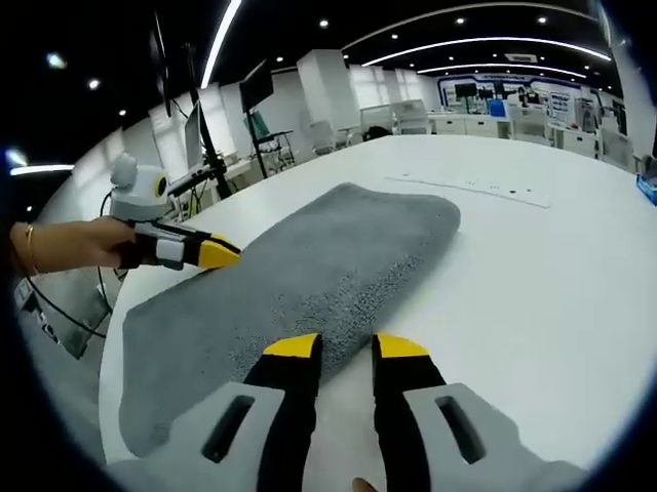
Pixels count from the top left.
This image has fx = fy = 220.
Input: Which of point column 485, row 118 and point column 352, row 133 is at the greater distance from the camera? Answer in JSON.
Output: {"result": "point column 352, row 133"}
Input: quick q: point column 245, row 150 under 9 m from the cam? Answer in JSON.
Output: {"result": true}
Input: What's the camera's distance to point column 317, row 229, in m? No need to be exact. Answer in JSON.
Output: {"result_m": 0.2}
